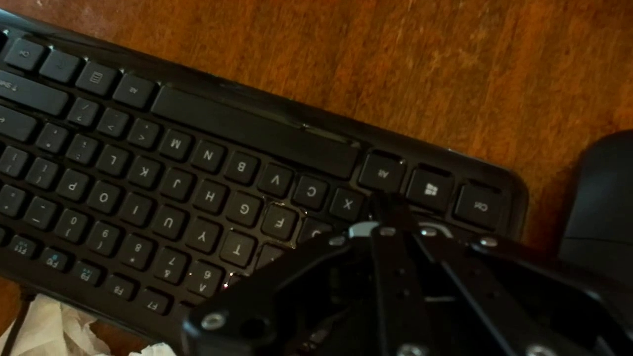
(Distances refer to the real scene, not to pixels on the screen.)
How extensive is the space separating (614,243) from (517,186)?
0.142ft

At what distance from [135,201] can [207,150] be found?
44 millimetres

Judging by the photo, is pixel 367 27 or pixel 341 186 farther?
pixel 367 27

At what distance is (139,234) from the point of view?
0.182 m

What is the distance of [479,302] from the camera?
0.282ft

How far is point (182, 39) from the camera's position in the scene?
217 mm

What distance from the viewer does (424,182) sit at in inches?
6.87

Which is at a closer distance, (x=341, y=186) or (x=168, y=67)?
(x=341, y=186)

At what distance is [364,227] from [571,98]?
13.9 centimetres

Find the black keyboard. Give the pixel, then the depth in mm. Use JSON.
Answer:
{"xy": [207, 198], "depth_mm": 181}

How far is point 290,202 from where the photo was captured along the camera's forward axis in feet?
0.587

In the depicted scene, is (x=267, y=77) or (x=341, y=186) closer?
(x=341, y=186)

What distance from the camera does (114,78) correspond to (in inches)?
7.85

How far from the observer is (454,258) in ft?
0.344

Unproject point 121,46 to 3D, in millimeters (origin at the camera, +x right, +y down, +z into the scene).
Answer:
(-113, -76, 208)

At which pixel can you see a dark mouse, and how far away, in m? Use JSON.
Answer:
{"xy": [598, 207], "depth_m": 0.161}

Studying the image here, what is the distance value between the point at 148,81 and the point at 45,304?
131mm

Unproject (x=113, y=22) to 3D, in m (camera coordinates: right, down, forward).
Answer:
(-0.126, -0.097, 0.223)

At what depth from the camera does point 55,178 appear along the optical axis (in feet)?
0.627
